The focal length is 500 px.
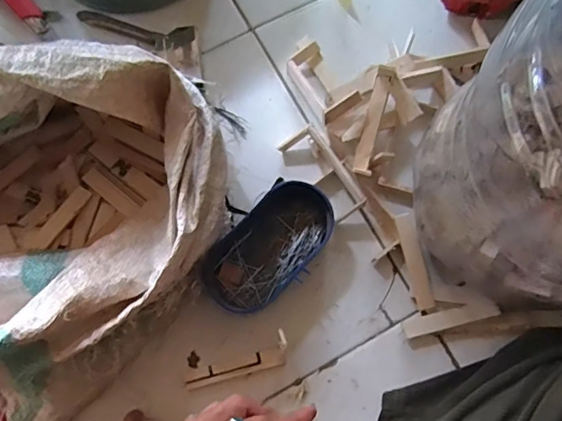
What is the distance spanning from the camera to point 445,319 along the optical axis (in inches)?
21.04

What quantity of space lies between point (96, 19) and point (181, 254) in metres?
0.367

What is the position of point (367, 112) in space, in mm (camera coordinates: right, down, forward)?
(96, -109, 549)

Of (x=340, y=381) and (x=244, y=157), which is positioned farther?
(x=244, y=157)

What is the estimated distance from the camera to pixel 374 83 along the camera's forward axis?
544mm

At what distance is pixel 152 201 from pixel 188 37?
220 mm

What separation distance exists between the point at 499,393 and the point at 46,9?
678mm

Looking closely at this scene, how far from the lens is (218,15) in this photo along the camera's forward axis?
2.030 ft

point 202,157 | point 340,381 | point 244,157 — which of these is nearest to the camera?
point 202,157

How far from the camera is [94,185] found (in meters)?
0.562

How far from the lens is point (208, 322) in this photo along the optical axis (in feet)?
1.765

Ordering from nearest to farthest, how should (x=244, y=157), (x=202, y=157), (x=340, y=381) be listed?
(x=202, y=157) → (x=340, y=381) → (x=244, y=157)

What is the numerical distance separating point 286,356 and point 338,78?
33.5 centimetres

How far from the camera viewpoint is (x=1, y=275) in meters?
0.468

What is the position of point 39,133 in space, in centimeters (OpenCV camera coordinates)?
(-27.9, -8.9, 57.4)

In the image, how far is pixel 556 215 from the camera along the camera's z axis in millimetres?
437

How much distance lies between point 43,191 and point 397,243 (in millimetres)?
406

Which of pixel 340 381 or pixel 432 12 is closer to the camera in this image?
pixel 340 381

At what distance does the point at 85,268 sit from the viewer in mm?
445

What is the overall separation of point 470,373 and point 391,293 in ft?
0.370

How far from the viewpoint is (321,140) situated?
563 millimetres

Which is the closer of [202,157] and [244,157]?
[202,157]

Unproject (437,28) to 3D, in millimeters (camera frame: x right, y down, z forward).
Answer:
(202, -234, 635)
